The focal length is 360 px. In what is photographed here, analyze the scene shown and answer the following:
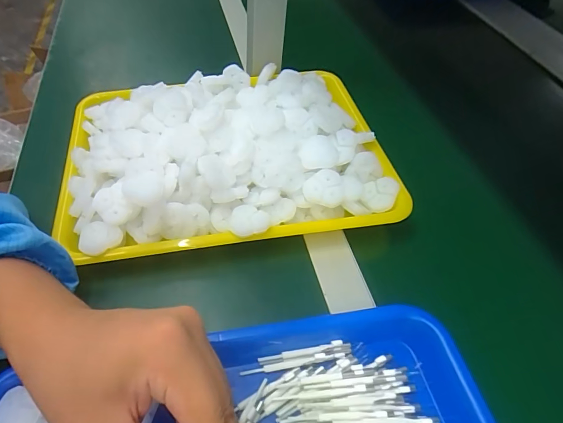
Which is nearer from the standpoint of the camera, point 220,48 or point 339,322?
point 339,322

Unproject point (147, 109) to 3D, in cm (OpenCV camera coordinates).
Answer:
(-14.2, -10.8, 36.3)

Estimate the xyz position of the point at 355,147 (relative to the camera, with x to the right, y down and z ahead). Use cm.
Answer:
(7.2, -6.4, 37.5)

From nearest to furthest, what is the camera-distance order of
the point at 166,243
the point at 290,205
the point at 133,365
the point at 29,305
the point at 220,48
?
the point at 133,365
the point at 29,305
the point at 166,243
the point at 290,205
the point at 220,48

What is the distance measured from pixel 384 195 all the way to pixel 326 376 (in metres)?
0.176

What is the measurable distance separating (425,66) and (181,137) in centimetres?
92.0

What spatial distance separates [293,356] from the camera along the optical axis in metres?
0.275

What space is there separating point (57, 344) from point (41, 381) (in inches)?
0.71

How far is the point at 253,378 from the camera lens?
0.888 ft

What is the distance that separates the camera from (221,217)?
1.086 ft

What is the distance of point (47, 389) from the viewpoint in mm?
164

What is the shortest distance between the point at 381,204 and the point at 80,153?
1.010 feet

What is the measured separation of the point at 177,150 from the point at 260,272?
0.461 feet

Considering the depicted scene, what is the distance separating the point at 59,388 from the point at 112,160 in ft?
0.736

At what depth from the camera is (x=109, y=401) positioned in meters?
0.161

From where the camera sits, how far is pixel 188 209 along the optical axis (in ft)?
1.048

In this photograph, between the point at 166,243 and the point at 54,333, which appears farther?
the point at 166,243

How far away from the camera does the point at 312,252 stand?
34.3 centimetres

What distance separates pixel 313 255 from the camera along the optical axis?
34.3 centimetres

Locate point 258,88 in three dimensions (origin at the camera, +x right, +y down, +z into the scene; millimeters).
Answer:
(-27, -137, 402)

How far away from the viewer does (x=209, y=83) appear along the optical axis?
40.5cm

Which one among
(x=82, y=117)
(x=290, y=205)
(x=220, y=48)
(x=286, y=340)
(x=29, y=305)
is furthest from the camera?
(x=220, y=48)

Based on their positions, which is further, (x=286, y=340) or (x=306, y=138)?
(x=306, y=138)
